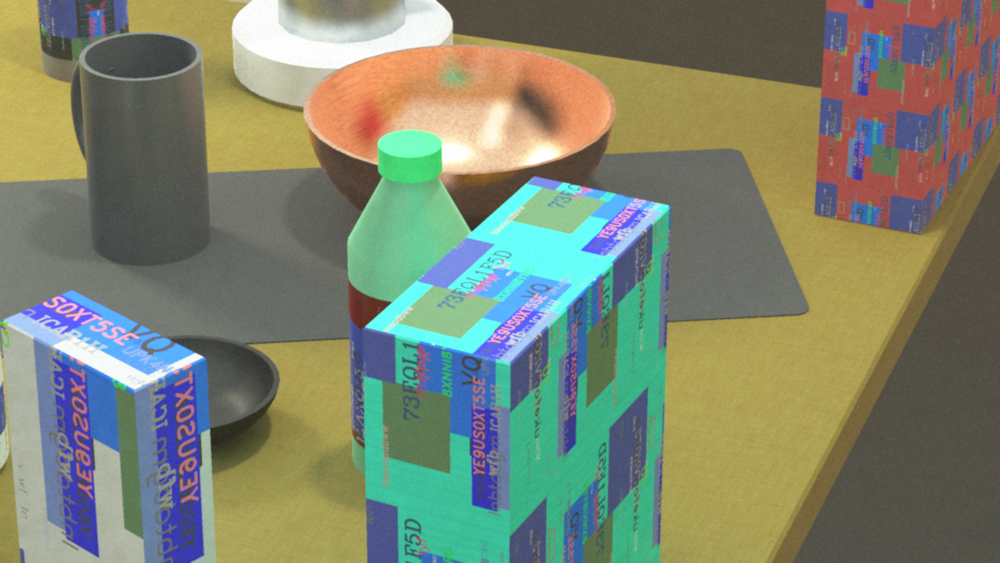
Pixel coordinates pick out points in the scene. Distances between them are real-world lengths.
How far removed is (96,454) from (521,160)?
0.579 m

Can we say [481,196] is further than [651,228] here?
Yes

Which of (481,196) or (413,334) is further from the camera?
(481,196)

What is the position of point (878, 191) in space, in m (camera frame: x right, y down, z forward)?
(0.212, -0.051, 1.696)

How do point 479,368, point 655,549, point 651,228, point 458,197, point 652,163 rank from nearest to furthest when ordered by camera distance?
point 479,368
point 651,228
point 655,549
point 458,197
point 652,163

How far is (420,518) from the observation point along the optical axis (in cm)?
122.6

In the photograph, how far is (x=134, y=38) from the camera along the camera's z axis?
1665mm

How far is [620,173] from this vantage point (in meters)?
1.766

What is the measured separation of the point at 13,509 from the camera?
56.65 inches

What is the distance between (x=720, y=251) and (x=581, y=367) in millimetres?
449

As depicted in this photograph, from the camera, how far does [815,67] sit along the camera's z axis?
374.3cm

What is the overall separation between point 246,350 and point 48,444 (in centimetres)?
29.8

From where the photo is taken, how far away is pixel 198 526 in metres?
1.233

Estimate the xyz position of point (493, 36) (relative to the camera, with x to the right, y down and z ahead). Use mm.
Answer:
(-8, -310, 3827)

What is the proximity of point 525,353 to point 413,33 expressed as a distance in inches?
27.74

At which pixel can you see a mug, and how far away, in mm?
(143, 146), 1627 mm

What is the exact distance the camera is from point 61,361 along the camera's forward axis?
1209 mm

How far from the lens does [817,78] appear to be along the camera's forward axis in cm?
371.4
